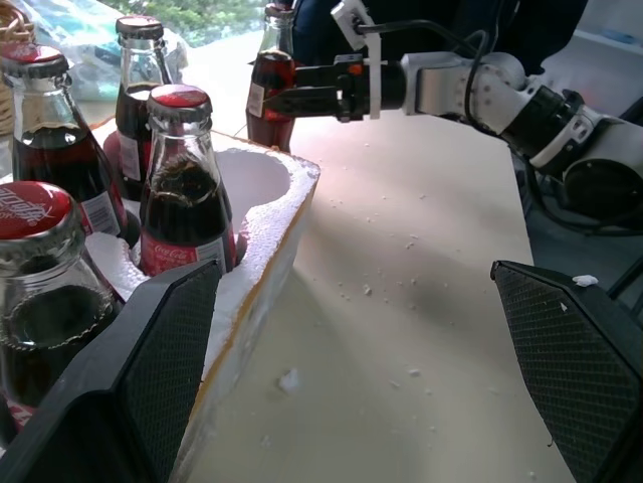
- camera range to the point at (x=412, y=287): 0.37 meters
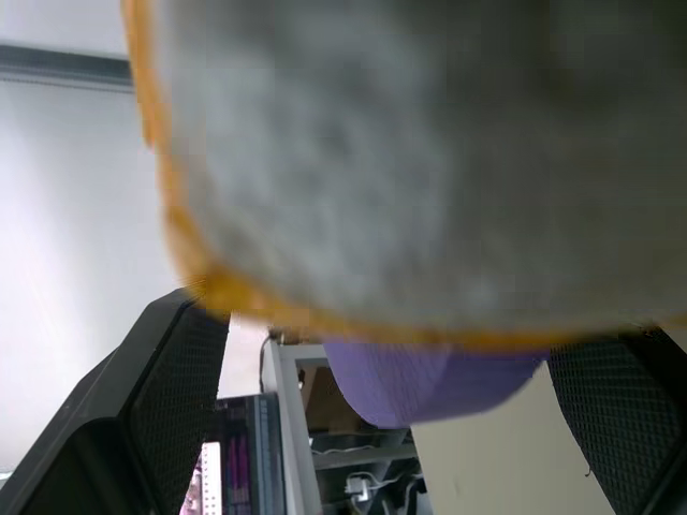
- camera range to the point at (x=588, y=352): 0.08 meters
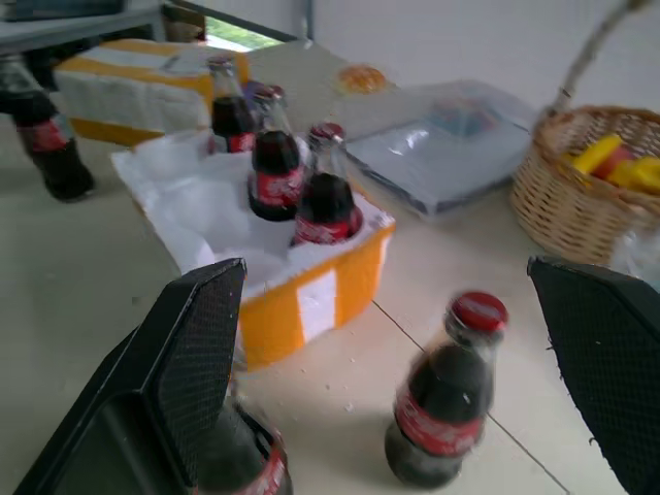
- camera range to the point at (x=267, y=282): 0.30 meters
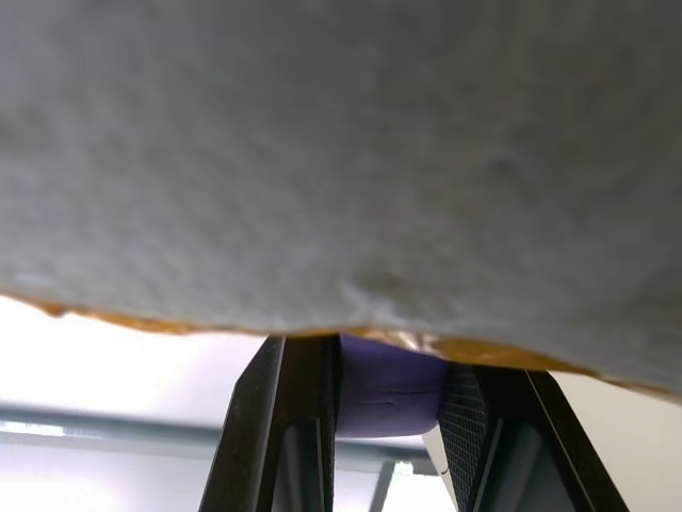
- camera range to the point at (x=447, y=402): 0.08 meters
